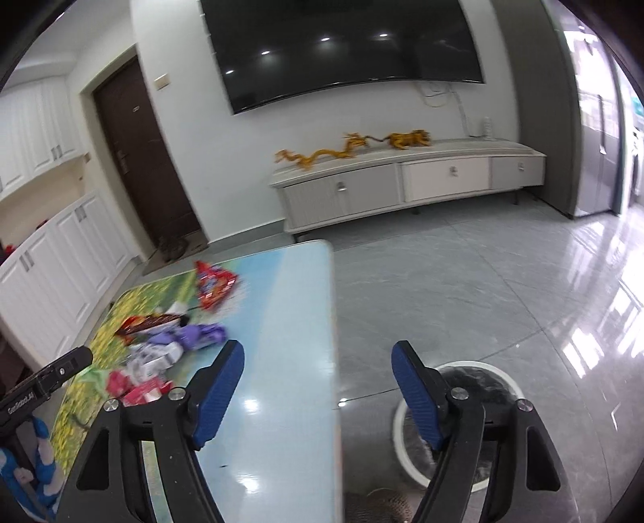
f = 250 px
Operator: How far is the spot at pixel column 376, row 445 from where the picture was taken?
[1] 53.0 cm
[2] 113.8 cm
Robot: 1
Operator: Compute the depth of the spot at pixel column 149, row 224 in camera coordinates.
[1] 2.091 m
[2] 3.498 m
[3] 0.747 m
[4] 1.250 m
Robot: 1
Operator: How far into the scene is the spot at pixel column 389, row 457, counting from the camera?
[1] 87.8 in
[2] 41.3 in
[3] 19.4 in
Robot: 3
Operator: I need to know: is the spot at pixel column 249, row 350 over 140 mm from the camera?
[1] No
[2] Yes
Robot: 2
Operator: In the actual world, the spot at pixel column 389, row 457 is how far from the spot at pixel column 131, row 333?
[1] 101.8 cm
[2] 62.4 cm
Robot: 2
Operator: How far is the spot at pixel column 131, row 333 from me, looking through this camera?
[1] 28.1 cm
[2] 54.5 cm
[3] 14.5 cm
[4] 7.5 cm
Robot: 1
